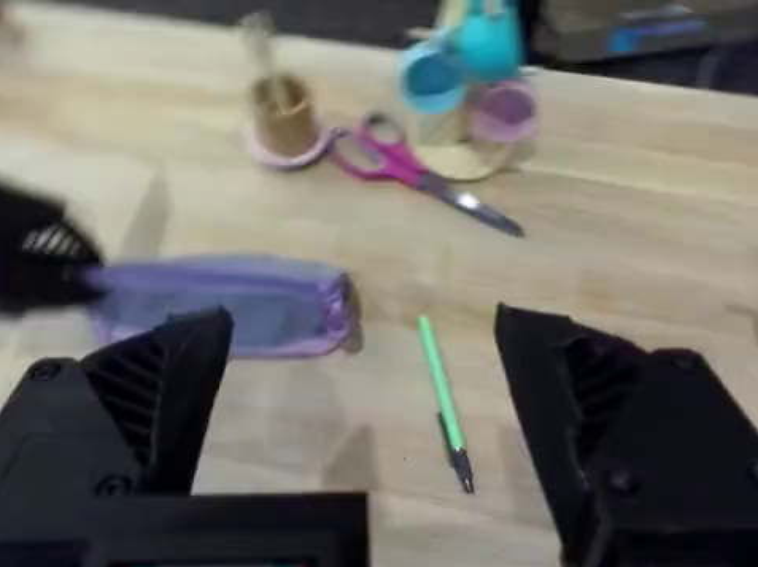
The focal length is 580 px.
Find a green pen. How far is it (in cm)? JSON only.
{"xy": [444, 396], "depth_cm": 47.0}
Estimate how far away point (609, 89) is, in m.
0.605
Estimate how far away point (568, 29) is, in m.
1.659
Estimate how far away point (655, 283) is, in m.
0.515
